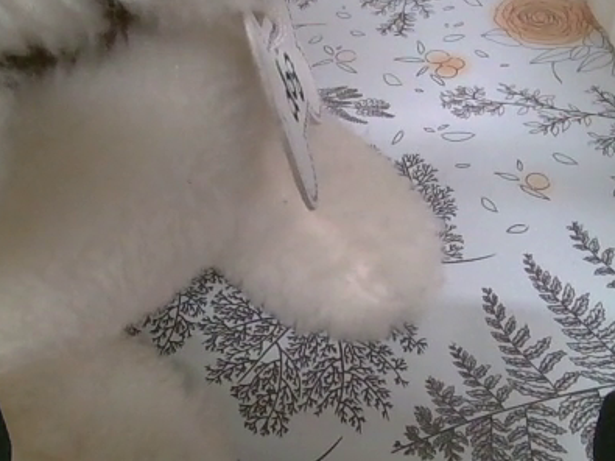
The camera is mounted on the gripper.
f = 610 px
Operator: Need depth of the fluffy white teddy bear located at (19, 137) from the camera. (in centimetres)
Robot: Maybe 7.3 cm.
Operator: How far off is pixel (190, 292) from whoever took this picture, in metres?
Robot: 0.186 m or so.
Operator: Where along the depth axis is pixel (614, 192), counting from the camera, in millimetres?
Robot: Pixel (614, 192) sits about 197 mm away.
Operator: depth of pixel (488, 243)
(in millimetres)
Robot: Roughly 189 mm from the viewpoint.
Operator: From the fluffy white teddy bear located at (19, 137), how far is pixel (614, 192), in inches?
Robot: Around 7.2 in.
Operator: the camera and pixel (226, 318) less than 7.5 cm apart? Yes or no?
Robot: No.
